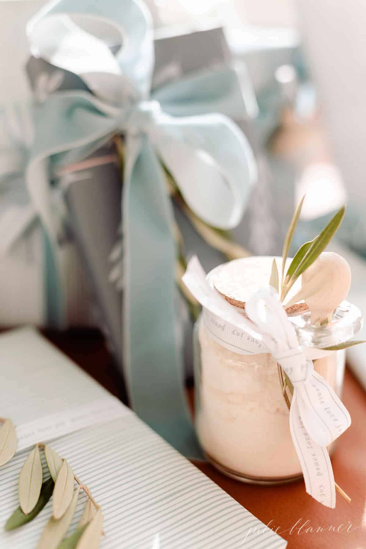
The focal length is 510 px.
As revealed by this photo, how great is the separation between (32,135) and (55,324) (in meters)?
0.21

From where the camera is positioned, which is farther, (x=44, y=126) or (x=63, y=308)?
(x=63, y=308)

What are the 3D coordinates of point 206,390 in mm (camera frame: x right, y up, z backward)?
(17, -84, -365)

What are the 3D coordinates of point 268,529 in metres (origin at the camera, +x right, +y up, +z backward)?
(0.05, -0.15, -0.29)

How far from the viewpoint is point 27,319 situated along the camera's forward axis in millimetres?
567

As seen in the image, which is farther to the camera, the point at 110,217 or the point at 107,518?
the point at 110,217

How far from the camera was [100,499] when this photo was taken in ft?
1.01

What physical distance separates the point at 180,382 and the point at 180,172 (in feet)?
0.64

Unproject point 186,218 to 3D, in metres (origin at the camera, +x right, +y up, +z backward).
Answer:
(0.00, 0.06, -0.51)

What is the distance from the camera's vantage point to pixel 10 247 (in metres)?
0.53

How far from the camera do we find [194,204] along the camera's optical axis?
48 cm

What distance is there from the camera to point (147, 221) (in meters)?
0.46

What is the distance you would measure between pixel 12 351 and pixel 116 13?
12.1 inches

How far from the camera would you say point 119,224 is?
0.47 meters

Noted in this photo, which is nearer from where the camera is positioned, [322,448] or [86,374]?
[322,448]

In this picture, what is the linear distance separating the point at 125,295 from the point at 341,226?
11.8 inches

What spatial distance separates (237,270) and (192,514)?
160 millimetres

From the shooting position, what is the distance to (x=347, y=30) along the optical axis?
61 centimetres

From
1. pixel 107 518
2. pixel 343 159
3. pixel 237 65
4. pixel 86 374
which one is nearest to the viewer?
pixel 107 518

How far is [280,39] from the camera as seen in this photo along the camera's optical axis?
29.8 inches

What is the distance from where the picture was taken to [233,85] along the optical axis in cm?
50

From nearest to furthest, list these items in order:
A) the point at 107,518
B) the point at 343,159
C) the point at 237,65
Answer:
the point at 107,518 < the point at 237,65 < the point at 343,159

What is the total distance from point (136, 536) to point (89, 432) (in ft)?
0.32
